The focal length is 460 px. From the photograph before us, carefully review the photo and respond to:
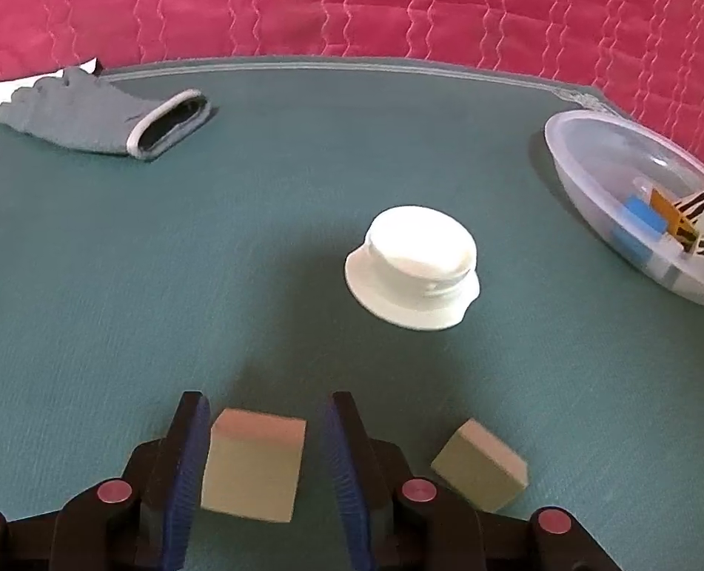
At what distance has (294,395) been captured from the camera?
6.43 inches

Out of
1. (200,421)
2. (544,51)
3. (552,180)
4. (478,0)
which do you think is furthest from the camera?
(544,51)

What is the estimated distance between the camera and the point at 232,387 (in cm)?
16.1

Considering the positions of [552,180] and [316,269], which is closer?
[316,269]

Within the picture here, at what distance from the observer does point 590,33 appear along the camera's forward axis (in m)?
0.491

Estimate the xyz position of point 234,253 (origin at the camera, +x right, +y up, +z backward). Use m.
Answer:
(-0.056, 0.016, -0.214)

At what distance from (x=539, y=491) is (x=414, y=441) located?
5.3 centimetres

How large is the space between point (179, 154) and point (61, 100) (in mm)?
130

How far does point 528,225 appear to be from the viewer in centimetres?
26.4

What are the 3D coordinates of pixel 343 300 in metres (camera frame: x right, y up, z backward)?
(-0.004, -0.007, -0.201)

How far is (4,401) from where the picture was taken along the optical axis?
0.136 m

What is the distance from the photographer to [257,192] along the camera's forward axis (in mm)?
251

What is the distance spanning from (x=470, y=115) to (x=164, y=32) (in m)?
0.315

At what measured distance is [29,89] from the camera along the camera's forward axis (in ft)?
0.999

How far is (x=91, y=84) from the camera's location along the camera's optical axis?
0.305 metres

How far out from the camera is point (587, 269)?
0.242 metres

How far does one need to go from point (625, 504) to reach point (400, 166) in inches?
9.24

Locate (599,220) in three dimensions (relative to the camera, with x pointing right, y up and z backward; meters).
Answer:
(0.153, 0.038, -0.248)

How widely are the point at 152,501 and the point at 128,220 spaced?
0.622ft

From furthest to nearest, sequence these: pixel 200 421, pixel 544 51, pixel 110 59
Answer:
pixel 544 51
pixel 110 59
pixel 200 421

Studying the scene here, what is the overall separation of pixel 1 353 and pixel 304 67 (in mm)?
377

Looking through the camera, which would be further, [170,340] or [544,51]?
[544,51]
